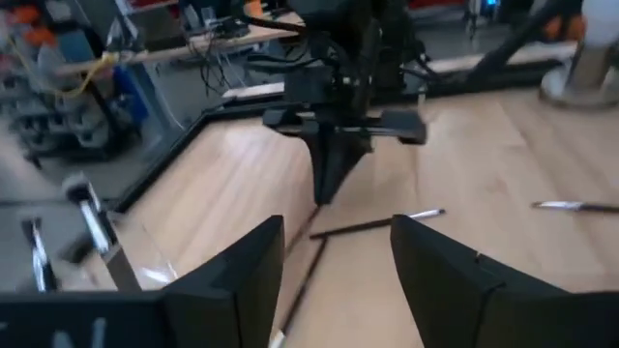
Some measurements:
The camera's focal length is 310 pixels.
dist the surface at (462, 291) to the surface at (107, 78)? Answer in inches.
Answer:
Approx. 131.7 in
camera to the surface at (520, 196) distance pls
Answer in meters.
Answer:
Approx. 0.320 m
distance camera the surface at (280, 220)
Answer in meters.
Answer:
Approx. 0.102 m
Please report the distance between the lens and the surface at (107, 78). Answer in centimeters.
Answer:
Approx. 272.5 cm
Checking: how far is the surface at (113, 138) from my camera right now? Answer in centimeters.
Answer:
Approx. 262.7 cm
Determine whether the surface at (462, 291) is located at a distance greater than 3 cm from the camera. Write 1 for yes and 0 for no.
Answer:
1
